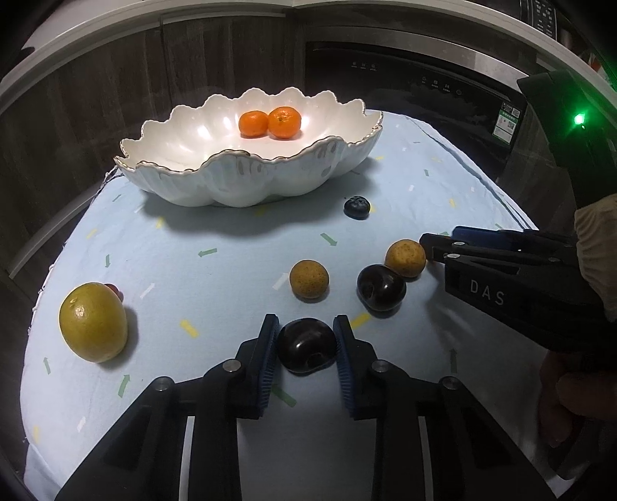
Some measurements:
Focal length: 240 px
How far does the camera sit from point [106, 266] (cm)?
15.3cm.
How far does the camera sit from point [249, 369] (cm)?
8.0cm.
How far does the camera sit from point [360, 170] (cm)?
24.9cm.
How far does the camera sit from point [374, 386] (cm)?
7.2cm.
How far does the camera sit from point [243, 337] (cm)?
12.4cm.
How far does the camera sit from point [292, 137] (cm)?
29.6cm.
